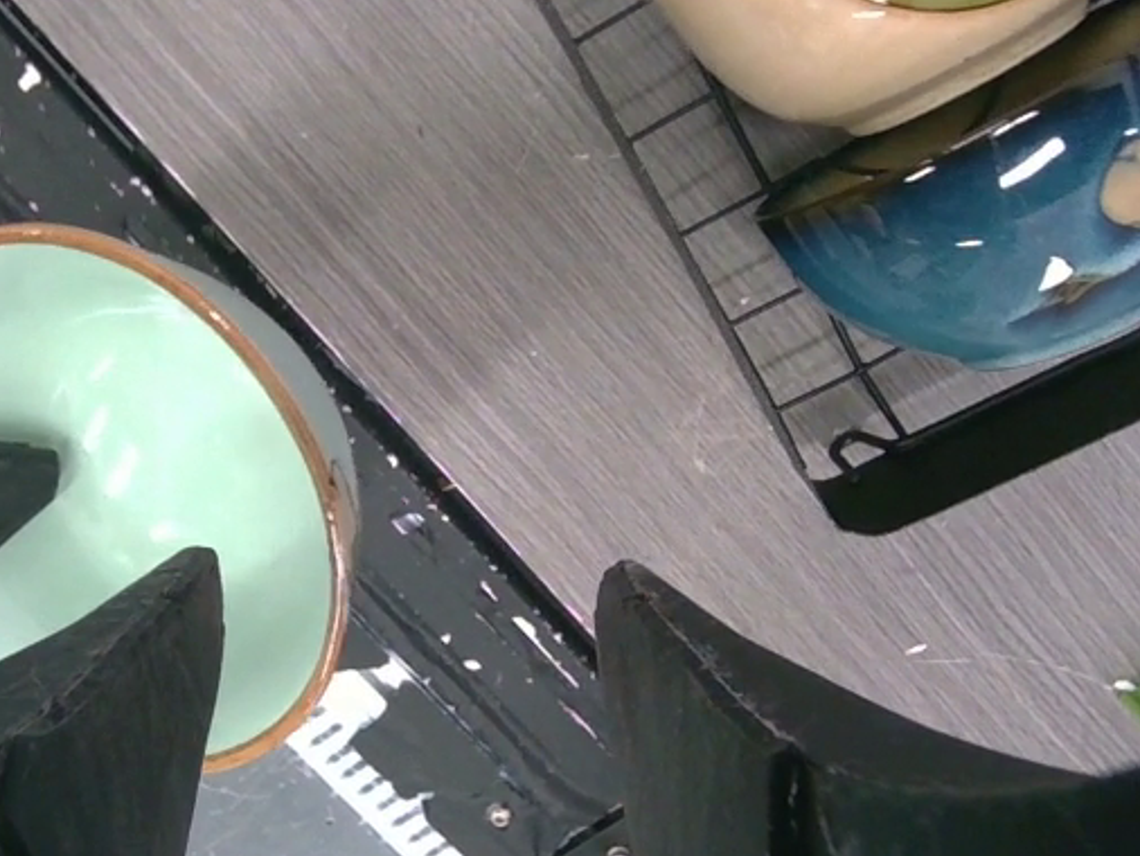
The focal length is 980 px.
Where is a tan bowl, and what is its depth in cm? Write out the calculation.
Pixel: (852, 10)
Edges: (670, 19), (1080, 19)
Span in pixels = 1080 - 670 = 410 px
Real span: about 9.4 cm
Depth = focal length * real span / span in pixels = 980 * 9.4 / 410 = 22.5 cm
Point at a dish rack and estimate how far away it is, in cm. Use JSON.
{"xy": [911, 431], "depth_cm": 35.7}
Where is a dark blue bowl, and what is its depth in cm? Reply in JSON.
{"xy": [996, 230], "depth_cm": 21.6}
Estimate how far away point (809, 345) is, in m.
0.352
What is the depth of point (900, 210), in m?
0.225
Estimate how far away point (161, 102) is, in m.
0.353
